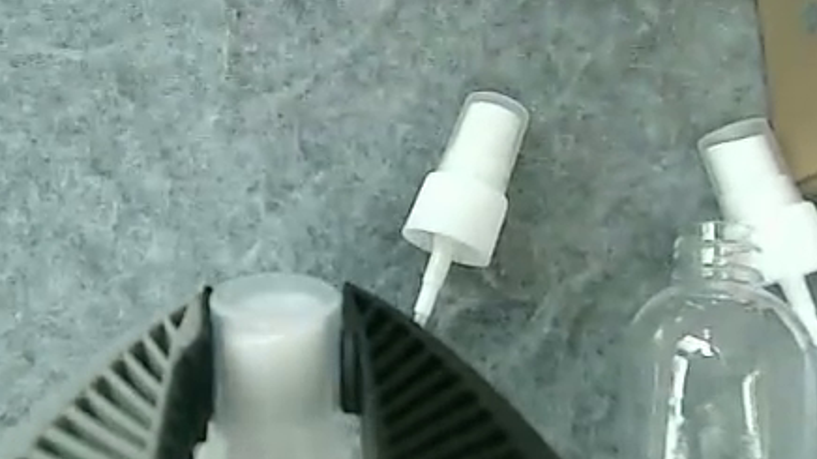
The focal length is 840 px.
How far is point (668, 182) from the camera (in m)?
0.213
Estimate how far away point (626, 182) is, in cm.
21.3
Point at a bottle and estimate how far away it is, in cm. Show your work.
Location: (724, 396)
Edges: (628, 444), (816, 444)
Size in pixels = 816 - 628 = 188 px
Real size ~ 4.3 cm
Distance = focal length * real size / size in pixels = 840 * 4.3 / 188 = 19.2 cm
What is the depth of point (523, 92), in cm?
22.0
